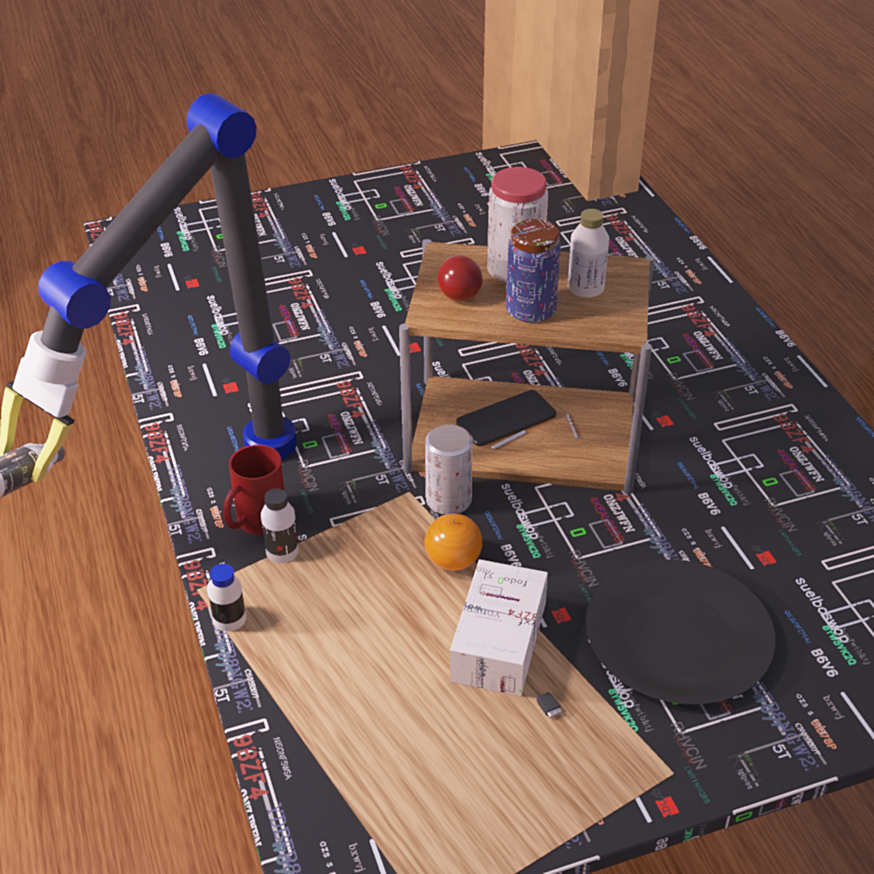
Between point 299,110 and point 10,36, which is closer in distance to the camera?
point 299,110

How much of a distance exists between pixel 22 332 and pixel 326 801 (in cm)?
213.1

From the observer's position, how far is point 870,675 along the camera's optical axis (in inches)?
65.77

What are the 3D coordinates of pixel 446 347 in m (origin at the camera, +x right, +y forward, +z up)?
(0.015, 2.187, 0.149)

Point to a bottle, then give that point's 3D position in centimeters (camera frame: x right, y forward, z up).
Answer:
(588, 255), at (20.7, 178.7, 24.7)

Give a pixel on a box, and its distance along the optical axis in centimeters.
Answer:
(498, 627), 164.8 centimeters

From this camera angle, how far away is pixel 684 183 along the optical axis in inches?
151.72

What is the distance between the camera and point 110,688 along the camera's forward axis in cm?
248.6

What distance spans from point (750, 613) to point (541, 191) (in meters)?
0.628

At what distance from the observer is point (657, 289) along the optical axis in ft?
7.572

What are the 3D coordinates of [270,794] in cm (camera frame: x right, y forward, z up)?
(-19.6, 154.4, -42.1)

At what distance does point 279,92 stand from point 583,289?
2.741 metres

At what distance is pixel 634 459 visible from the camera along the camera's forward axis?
1.875 metres

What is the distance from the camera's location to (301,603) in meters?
1.764

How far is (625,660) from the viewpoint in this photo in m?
1.678

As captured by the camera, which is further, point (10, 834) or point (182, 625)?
point (182, 625)

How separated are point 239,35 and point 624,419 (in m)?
3.111

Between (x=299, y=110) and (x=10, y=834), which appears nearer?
(x=10, y=834)

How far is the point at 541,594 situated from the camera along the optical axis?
1.690 metres
